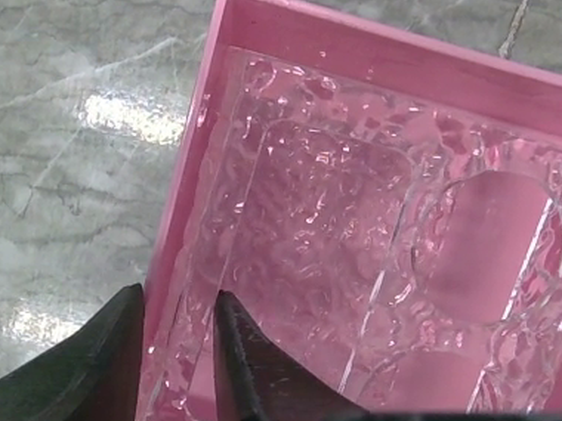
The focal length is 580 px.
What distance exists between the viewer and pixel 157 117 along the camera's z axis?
0.215 metres

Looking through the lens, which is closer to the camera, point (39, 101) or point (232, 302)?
point (232, 302)

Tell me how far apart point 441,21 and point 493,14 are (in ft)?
0.062

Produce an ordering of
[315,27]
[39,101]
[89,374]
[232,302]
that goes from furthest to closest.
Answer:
[39,101]
[315,27]
[232,302]
[89,374]

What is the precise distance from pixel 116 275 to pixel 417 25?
147 millimetres

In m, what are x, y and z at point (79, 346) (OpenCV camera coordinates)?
(-0.035, 0.024, 0.097)

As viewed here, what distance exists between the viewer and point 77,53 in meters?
0.209

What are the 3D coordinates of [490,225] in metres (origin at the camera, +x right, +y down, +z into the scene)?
(0.077, 0.006, 0.227)

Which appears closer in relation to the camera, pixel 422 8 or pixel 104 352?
pixel 104 352

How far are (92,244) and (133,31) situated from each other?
0.082 meters

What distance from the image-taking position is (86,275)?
0.715ft

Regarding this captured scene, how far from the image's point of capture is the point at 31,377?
8.3 cm

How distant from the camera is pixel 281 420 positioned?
0.230 feet

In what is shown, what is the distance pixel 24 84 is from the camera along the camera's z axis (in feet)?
0.683

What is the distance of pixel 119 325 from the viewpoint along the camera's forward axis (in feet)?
0.360

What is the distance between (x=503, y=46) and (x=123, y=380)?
18.7 cm

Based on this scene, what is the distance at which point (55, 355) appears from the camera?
0.304ft

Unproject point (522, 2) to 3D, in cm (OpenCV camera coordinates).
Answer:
(8.7, -7.6, 22.6)

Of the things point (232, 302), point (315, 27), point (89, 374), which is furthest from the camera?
point (315, 27)

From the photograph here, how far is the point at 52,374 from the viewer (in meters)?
0.084

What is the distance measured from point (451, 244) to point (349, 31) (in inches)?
4.17

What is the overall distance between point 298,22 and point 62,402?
11.6cm

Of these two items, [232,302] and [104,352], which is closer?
[104,352]
